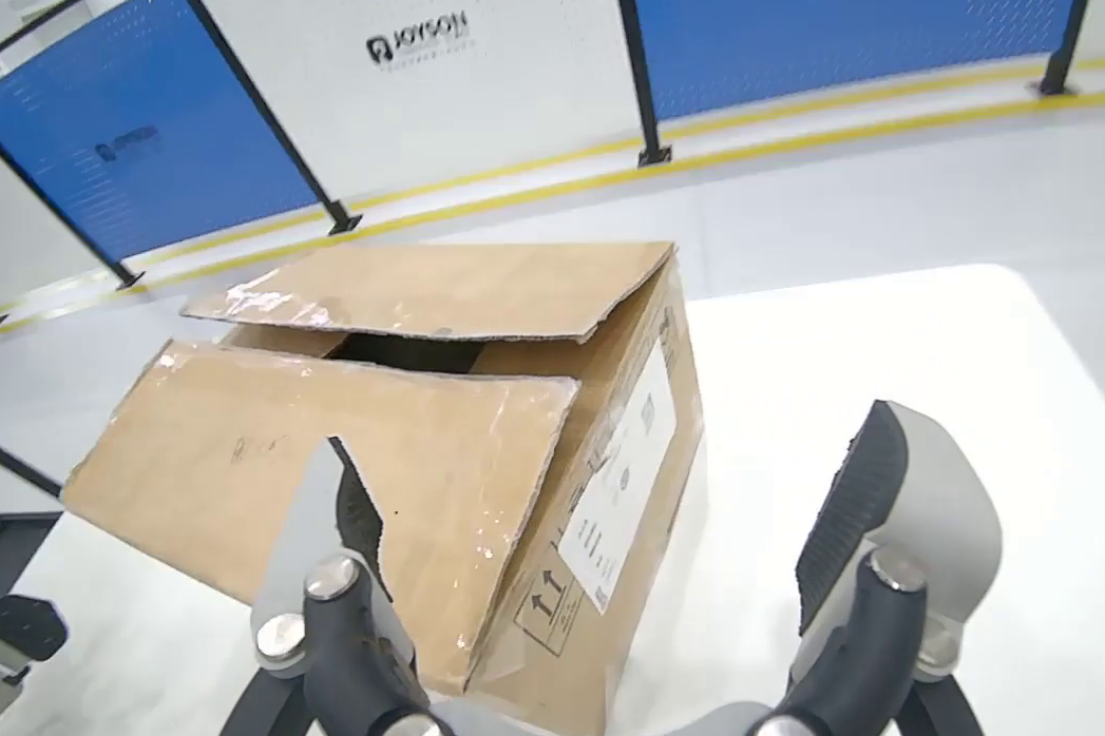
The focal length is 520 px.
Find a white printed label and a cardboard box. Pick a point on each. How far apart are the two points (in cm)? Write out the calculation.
White printed label: pixel (598, 537), depth ≈ 24.7 cm
Cardboard box: pixel (509, 398), depth ≈ 22.2 cm
Difference in the image plane ≈ 7.6 cm
Depth difference = 24.7 - 22.2 = 2.5 cm
Distance = √(difference in the image plane² + depth difference²) = √(7.6² + 2.5²) = 8.0 cm
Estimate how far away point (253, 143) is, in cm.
196.9
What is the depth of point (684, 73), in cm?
186.5
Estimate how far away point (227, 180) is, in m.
2.07
